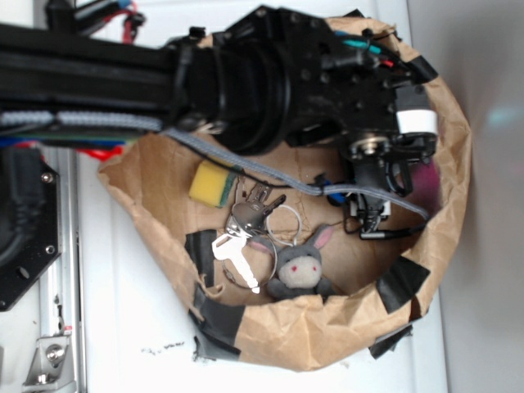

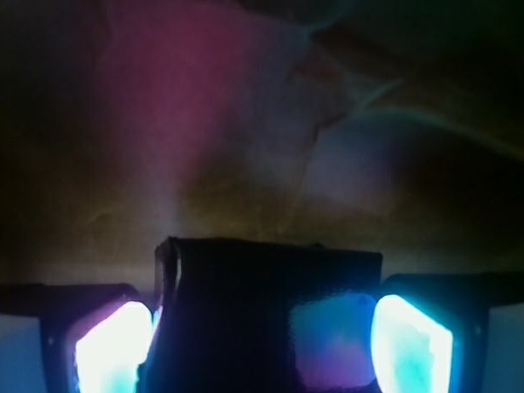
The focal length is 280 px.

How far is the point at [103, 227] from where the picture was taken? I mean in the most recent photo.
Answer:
0.069 m
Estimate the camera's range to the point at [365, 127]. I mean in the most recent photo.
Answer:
0.078 m
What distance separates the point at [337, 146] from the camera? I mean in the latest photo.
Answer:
0.077 m
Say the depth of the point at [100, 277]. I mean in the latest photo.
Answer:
0.070 m
